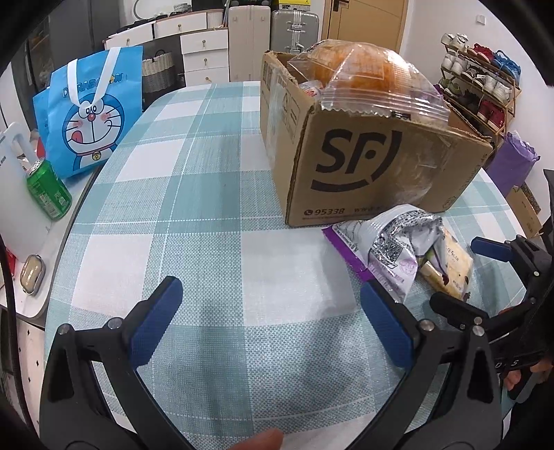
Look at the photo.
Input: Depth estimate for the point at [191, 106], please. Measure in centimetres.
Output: It's about 32.6 centimetres away.
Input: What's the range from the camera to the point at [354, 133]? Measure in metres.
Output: 0.101 metres, roughly.
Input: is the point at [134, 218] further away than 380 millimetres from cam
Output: No
